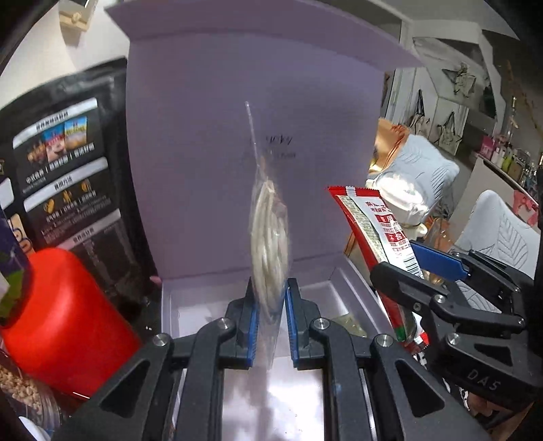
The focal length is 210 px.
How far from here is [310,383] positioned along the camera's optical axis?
0.174 meters

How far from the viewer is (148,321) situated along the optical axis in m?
0.202

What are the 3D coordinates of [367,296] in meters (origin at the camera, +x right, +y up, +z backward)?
(0.114, -0.078, -0.217)

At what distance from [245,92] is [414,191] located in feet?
0.739

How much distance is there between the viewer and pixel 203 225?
0.174 m

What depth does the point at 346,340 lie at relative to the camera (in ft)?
0.219

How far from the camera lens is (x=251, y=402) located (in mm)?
153

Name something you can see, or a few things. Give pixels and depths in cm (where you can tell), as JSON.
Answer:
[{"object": "red canister", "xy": [64, 319]}, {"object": "packet", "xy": [374, 230], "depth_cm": 13.2}, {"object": "open lilac box", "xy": [203, 170], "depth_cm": 14.8}]

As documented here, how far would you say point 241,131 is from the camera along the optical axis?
139 mm

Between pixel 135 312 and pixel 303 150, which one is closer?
pixel 303 150

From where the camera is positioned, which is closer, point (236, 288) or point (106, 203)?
point (106, 203)

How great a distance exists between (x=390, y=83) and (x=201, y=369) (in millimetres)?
2136

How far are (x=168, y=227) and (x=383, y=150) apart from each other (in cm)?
22.7

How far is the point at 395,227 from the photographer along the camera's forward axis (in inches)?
5.50

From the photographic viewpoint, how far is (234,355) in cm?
6.5

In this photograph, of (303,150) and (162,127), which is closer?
(162,127)

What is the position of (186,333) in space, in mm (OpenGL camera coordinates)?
(-96, -118, -203)

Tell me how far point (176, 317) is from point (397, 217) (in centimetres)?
28.1
